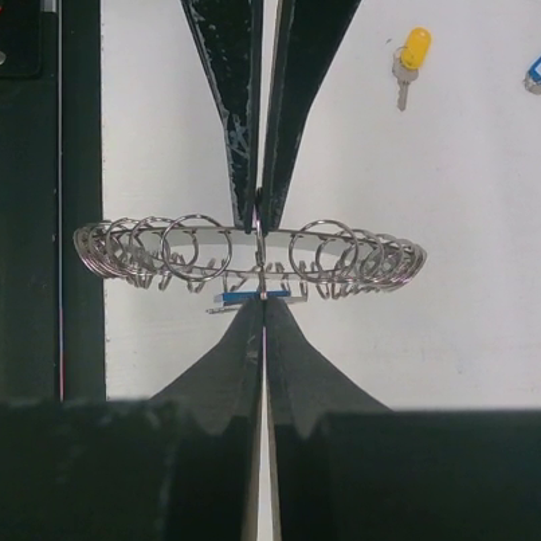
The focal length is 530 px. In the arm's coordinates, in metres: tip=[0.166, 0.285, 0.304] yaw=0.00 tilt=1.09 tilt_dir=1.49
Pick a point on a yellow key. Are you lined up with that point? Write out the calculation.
Yellow key: at (418, 43)
Where the gripper would land if it went straight down: (214, 341)
Offset right in the image ≈ 0.188 m
Offset up in the image ≈ 0.280 m
Image right, in the arm's axes = (cos(yaw), sin(yaw)) = (cos(0.00), sin(0.00)) = (1.000, 0.000)
Image up, in the arm's axes = (-sin(yaw), cos(yaw)) = (0.000, 1.000)
Move = offset right × image right + offset up × image up = 0.188 × (1.000, 0.000) + 0.280 × (0.000, 1.000) = (0.188, 0.280) m
Goal = tip + move = (0.166, 0.285) + (0.188, 0.280) = (0.354, 0.565) m
Distance to move = √(0.188² + 0.280²) = 0.337 m
Lined up (within 0.02 m)? 0.337 ≥ 0.02, so no
